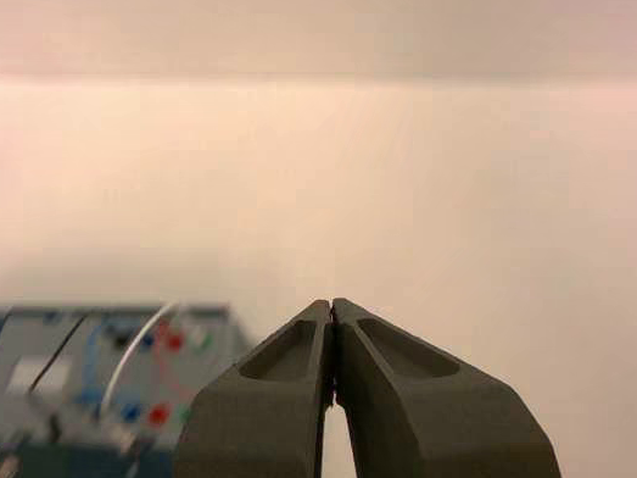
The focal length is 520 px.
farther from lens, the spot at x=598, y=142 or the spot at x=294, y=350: spot at x=598, y=142
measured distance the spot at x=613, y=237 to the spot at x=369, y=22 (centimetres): 36
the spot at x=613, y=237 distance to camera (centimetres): 50
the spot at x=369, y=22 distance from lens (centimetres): 61
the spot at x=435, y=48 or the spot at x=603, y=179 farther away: spot at x=435, y=48
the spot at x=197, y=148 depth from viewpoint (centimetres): 65
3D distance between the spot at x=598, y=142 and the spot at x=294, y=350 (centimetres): 58
